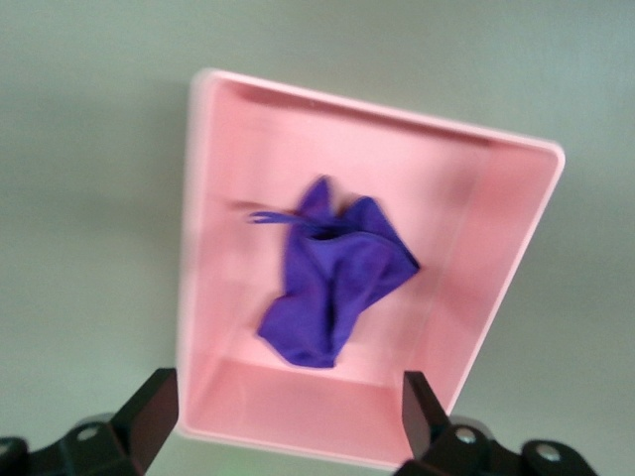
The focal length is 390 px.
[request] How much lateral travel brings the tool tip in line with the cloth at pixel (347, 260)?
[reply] right 3.8 centimetres
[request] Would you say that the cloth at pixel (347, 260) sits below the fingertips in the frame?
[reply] no
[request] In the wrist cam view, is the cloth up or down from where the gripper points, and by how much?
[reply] up 1.9 centimetres
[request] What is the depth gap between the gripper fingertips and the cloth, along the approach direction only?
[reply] 19.0 centimetres
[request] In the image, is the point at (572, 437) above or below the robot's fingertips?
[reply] below
